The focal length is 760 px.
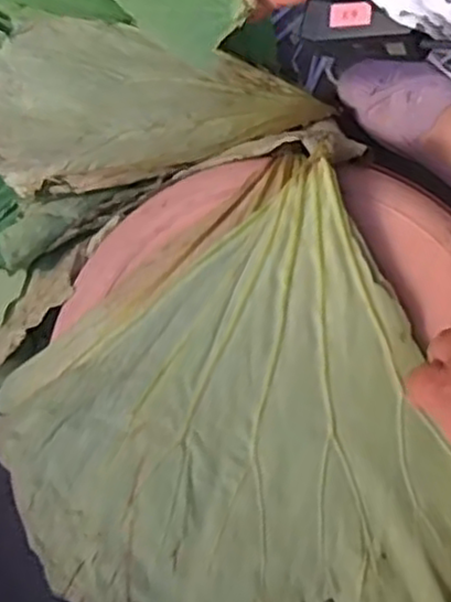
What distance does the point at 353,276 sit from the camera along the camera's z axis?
1.745 feet

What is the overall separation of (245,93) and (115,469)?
0.363 meters

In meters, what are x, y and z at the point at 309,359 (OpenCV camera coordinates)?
(0.060, 0.041, 0.532)

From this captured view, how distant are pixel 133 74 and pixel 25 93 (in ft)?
0.325

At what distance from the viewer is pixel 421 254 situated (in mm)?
559

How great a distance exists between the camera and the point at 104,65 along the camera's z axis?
2.304 feet

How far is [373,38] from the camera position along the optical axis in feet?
1.292

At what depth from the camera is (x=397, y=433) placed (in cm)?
52.1

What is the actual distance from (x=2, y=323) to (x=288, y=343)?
27.4cm

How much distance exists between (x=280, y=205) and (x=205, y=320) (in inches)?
3.85

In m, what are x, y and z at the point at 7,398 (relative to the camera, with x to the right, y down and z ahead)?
(-0.156, 0.069, 0.565)

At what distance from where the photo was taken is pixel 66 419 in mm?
544

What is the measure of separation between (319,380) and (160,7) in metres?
0.304

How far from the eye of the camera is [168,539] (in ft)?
1.721

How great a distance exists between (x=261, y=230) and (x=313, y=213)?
3.9cm

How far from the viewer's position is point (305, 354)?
53.3cm

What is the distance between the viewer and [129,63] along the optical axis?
704 millimetres

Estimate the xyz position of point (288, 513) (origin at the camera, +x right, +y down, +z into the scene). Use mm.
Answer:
(43, 141, 516)
